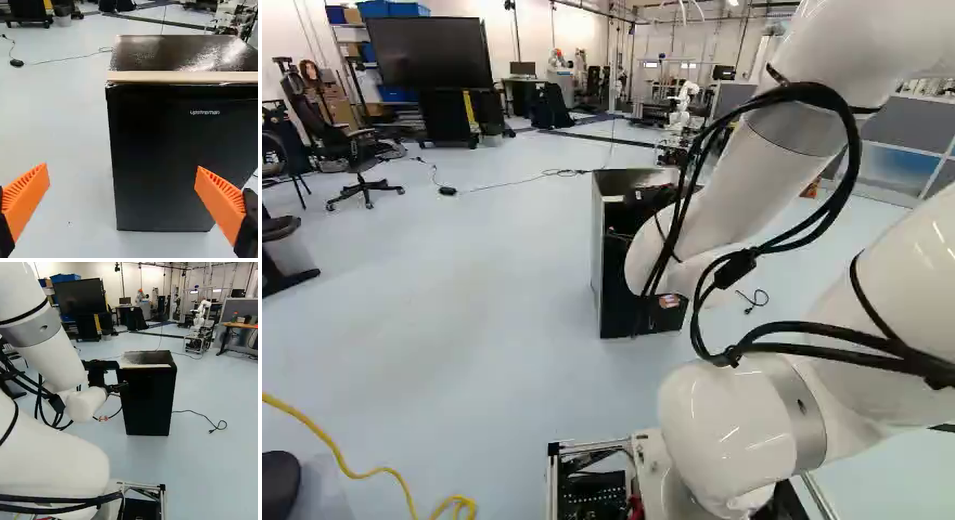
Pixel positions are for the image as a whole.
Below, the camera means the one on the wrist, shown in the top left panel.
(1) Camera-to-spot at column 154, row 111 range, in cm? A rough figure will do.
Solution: 45
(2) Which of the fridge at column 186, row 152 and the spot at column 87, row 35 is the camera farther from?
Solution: spot at column 87, row 35
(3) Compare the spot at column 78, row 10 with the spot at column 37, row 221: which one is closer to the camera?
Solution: spot at column 37, row 221
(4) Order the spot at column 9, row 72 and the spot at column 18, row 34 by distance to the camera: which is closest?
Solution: spot at column 9, row 72
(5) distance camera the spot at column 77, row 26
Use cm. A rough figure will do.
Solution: 407
